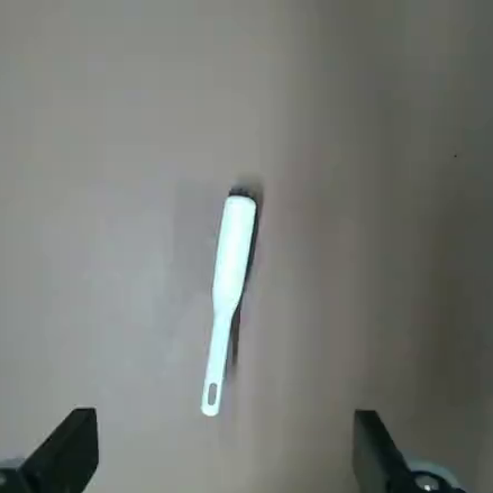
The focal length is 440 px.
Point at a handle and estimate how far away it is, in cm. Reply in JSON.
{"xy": [222, 320], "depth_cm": 56.2}
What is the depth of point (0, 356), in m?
0.617
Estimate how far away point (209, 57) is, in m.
0.551
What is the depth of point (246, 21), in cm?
54.4
